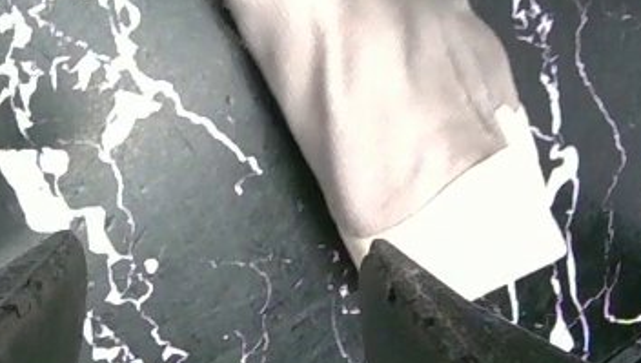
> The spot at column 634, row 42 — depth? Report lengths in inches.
13.1 inches
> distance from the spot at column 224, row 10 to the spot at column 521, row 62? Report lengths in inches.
4.9 inches
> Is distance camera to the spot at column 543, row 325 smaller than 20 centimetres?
no
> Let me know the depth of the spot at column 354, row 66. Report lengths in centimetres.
23.9 centimetres
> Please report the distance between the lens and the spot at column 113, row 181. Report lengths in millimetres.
214 millimetres
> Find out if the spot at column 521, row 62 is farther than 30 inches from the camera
no
